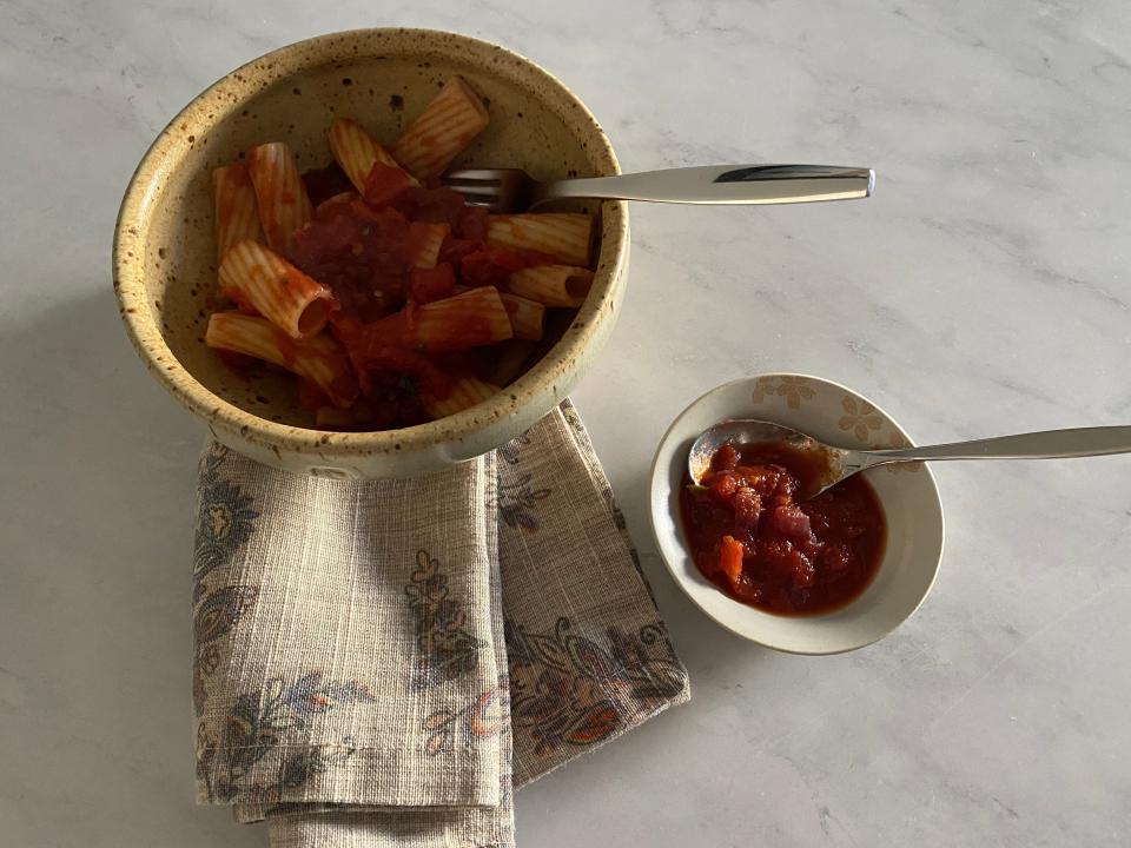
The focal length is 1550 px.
### What is the distance between the camera and the bowl of pasta located at (368, 252)?
A) 21.5 in
B) 15.0 in
C) 30.9 in
A) 21.5 in

### Range to the speckled ceramic bowl located at (305, 121)?
A) 22.8 in
B) 49.0 in
A) 22.8 in

### For this image, determine the depth of the small white dish.
A) 22.2 in
B) 33.6 in
C) 14.7 in
A) 22.2 in

### please estimate depth for the stainless steel fork
A) 20.7 in
B) 42.8 in
A) 20.7 in

### Depth reading at the point at (308, 565)?
A) 21.1 in
B) 12.3 in
A) 21.1 in

### Between the small white dish located at (888, 484) and the bowl of pasta located at (368, 252), how far is it?
A) 13.4 in
B) 8.1 in
C) 22.1 in
B) 8.1 in

